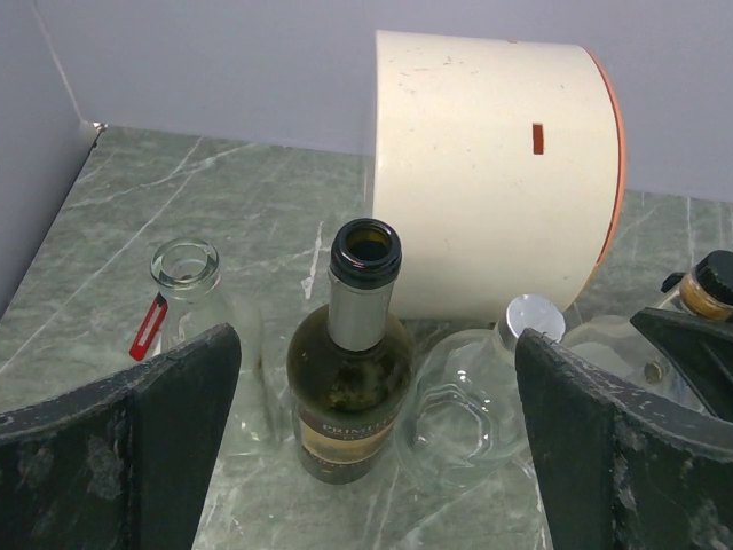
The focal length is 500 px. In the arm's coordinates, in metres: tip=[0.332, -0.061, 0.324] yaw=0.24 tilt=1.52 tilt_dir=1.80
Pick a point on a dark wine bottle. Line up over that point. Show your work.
Dark wine bottle: at (352, 348)
Spot straight below the gripper: (330, 525)
Offset right in the picture ≈ -0.003 m
Offset up in the picture ≈ 0.044 m
Picture right, in the arm's axes = (cos(yaw), sin(yaw)) = (cos(0.24), sin(0.24)) = (0.971, 0.238)
Picture up, in the arm's axes = (-sin(yaw), cos(yaw)) = (-0.238, 0.971)
Move = offset right * picture right + offset up * picture up = -0.003 * (0.971, 0.238) + 0.044 * (-0.238, 0.971) = (-0.013, 0.042) m
Goal = tip + move = (0.332, -0.061) + (-0.013, 0.042) = (0.319, -0.019) m
Length of the move = sqrt((-0.013)^2 + 0.042^2) = 0.044 m
Already lined up (within 0.02 m)? 0.044 >= 0.02, so no
